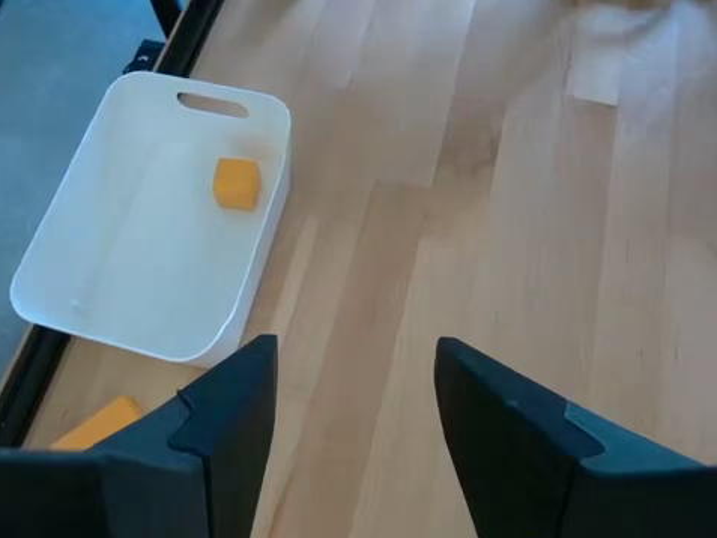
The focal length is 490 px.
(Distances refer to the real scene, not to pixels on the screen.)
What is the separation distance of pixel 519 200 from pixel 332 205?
0.155m

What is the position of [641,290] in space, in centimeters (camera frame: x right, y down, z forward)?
(21.6, 1.7, 39.4)

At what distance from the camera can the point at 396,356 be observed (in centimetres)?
36.8

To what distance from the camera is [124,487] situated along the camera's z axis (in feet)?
0.122

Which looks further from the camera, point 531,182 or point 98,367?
point 531,182

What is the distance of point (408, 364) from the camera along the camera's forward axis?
0.366m

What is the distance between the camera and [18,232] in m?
1.325

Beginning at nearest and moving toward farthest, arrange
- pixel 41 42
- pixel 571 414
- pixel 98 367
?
pixel 571 414 < pixel 98 367 < pixel 41 42

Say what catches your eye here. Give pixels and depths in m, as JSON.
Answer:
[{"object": "white bin", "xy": [101, 284], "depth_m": 0.375}]

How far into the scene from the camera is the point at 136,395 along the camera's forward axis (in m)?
0.350

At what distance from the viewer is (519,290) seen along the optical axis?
1.280 ft

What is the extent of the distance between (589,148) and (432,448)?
0.290 meters

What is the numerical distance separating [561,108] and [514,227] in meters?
0.130

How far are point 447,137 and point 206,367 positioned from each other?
0.283m

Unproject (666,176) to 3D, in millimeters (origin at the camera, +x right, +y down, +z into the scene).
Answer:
(257, -78, 431)

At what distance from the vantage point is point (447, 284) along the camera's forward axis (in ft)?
1.281

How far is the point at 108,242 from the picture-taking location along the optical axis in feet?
1.259

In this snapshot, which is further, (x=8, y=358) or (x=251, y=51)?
(x=8, y=358)
